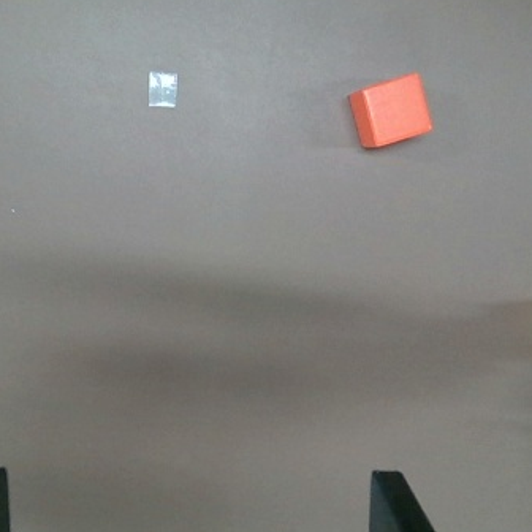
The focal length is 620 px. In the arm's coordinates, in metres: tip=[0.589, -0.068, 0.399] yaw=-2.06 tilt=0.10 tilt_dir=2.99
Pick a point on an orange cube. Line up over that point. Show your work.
Orange cube: pixel (391, 110)
Where the gripper would land: (204, 242)
Offset right in the image: about 0.158 m
Offset up in the image: about 0.114 m
Image right, in the arm's axes = (cos(yaw), sin(yaw)) = (cos(-2.06), sin(-2.06)) = (-0.470, -0.883)
Image up, in the arm's axes = (-sin(yaw), cos(yaw)) = (0.883, -0.470)
Move = offset right * image right + offset up * image up = 0.158 * (-0.470, -0.883) + 0.114 * (0.883, -0.470) = (0.026, -0.193) m
Target = tip + move = (0.589, -0.068) + (0.026, -0.193) = (0.615, -0.261) m
Length of the move = sqrt(0.026^2 + (-0.193)^2) = 0.195 m
Already lined up (within 0.02 m)? 0.195 >= 0.02, so no
